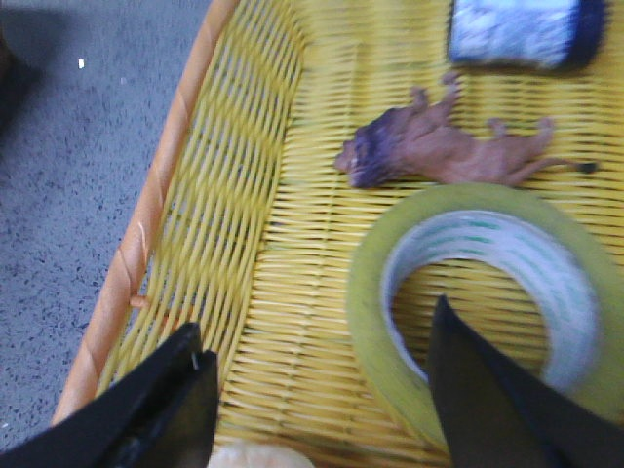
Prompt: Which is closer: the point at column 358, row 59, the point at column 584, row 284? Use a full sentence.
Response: The point at column 358, row 59 and the point at column 584, row 284 differ in depth, and the closer of them is the point at column 584, row 284.

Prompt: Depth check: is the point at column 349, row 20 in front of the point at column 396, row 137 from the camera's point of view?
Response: No

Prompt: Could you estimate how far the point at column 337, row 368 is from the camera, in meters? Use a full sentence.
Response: From where the picture was taken, the point at column 337, row 368 is about 0.238 meters away.

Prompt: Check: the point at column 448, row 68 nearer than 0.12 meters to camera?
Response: No

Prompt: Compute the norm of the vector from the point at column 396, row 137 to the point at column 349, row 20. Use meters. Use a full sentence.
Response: The direct distance between the point at column 396, row 137 and the point at column 349, row 20 works out to 0.106 meters.

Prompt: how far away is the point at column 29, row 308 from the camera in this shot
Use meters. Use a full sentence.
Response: The estimated depth of the point at column 29, row 308 from the camera is 0.286 meters.

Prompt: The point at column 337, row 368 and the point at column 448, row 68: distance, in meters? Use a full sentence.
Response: In the real scene, the point at column 337, row 368 and the point at column 448, row 68 are separated by 0.187 meters, point to point.

